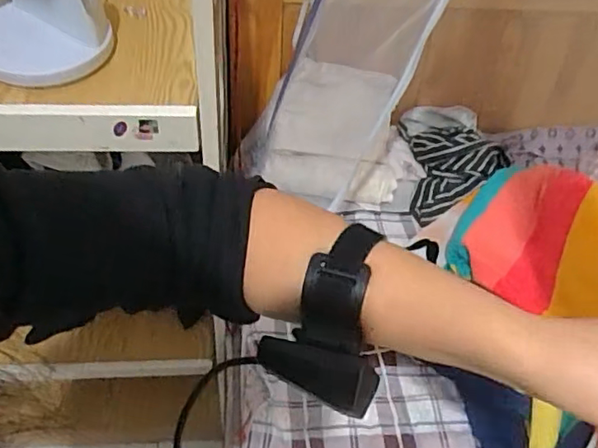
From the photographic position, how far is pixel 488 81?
1.337 meters

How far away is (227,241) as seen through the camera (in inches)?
13.24

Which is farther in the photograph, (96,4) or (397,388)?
(397,388)

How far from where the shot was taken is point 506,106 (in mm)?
1388

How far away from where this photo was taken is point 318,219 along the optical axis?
1.142 feet

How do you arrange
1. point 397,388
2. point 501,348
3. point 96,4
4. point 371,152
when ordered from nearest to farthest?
point 501,348, point 96,4, point 397,388, point 371,152

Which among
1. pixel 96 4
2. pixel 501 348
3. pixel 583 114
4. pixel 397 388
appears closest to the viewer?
pixel 501 348

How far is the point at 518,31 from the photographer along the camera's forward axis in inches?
48.95

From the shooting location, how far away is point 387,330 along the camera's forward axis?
0.321m

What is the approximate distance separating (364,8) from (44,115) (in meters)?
0.753

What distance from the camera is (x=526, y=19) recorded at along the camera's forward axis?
4.003 ft

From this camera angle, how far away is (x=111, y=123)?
23.38 inches

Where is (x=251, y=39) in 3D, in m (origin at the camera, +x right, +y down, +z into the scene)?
(-0.101, -0.392, 1.216)

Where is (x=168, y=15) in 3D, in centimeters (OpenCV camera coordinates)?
(-16.3, -26.1, 71.8)

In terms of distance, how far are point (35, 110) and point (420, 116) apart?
0.863 metres

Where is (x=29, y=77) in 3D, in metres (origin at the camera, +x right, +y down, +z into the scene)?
(-0.281, -0.153, 0.599)

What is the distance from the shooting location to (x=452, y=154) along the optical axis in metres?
1.209

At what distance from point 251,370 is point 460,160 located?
60.9 cm

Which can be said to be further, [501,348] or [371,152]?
[371,152]

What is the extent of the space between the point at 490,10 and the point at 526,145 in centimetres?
33.0

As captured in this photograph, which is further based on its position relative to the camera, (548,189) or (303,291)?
(548,189)

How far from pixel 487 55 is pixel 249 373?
0.868 m

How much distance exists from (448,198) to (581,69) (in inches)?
18.69
